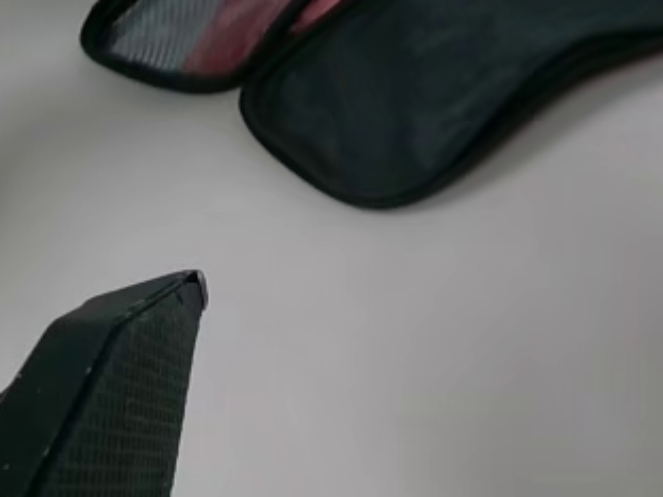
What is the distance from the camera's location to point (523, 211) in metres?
0.254

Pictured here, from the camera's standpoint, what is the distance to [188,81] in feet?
1.144

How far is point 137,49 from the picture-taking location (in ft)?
1.253

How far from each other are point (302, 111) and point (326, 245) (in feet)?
0.218

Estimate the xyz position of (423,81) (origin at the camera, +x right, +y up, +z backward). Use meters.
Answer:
(0.034, 0.061, -0.302)

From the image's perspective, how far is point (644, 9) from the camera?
0.957ft

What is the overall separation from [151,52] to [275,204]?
0.416ft

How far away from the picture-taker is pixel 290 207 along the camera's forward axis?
0.290 m

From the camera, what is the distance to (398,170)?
0.274 meters

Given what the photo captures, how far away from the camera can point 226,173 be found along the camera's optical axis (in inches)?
12.32

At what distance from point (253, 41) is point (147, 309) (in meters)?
0.280

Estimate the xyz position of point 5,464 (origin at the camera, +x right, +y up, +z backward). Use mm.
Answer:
(-24, -16, -64)

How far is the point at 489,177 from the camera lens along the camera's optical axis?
0.267 metres

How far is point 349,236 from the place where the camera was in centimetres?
27.1

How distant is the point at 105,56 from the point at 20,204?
0.276 feet

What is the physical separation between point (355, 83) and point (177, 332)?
230mm

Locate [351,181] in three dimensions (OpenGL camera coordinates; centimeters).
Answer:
(0.7, 2.3, -27.9)
